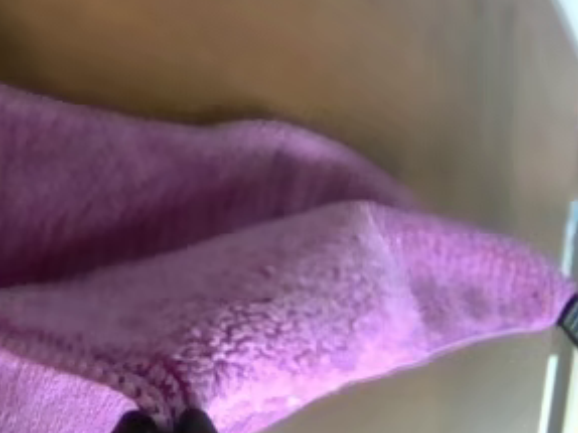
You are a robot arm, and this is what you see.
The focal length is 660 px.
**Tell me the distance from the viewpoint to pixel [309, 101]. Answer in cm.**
29.3 cm

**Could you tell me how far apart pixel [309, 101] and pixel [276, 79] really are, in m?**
0.030 m

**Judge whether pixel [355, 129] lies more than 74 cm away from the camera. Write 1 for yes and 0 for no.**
0

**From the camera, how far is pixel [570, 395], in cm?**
119.3 cm

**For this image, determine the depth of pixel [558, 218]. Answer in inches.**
35.8 in

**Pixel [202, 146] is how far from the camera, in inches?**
8.5 in

